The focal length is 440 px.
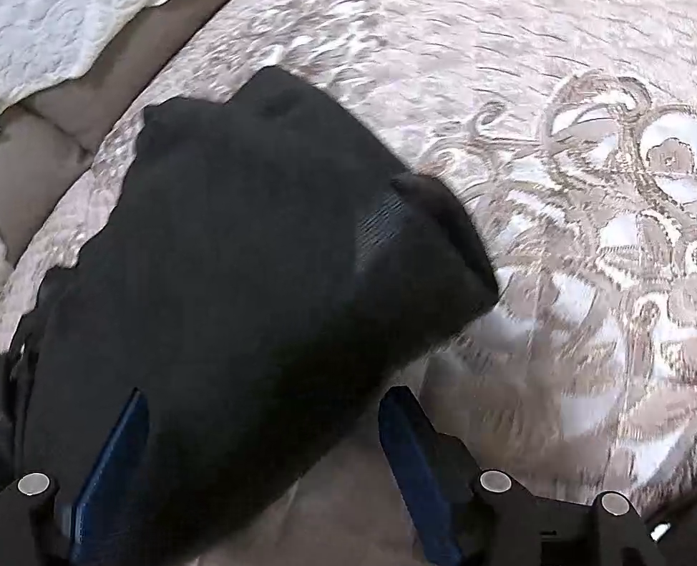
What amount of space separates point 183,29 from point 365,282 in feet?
1.685

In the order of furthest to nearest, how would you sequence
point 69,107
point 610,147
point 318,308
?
point 69,107 > point 610,147 > point 318,308

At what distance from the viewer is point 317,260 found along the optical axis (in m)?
0.109

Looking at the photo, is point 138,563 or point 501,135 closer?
point 138,563

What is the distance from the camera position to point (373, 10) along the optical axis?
23.2 centimetres

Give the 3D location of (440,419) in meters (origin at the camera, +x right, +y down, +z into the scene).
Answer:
(0.028, 0.039, 0.122)

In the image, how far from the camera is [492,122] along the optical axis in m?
0.157

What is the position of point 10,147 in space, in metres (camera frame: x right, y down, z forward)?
(-0.458, -0.194, 0.457)

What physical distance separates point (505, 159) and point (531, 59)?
55 mm

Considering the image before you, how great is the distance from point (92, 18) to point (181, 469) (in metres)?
0.531

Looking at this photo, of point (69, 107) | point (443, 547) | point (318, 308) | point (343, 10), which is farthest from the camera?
point (69, 107)

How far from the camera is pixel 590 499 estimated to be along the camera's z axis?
91 millimetres

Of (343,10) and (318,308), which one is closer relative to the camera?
(318,308)

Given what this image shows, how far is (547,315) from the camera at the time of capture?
119 mm

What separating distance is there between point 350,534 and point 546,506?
6.5 cm

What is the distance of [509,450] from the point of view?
10.9cm

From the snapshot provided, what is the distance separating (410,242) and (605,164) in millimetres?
84

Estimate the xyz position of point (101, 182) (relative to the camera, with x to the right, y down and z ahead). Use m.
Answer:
(-0.273, -0.115, 0.431)

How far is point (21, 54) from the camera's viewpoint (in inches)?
15.55

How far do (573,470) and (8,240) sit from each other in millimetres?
690

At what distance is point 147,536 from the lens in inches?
4.62

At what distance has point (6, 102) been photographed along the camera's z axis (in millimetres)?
425
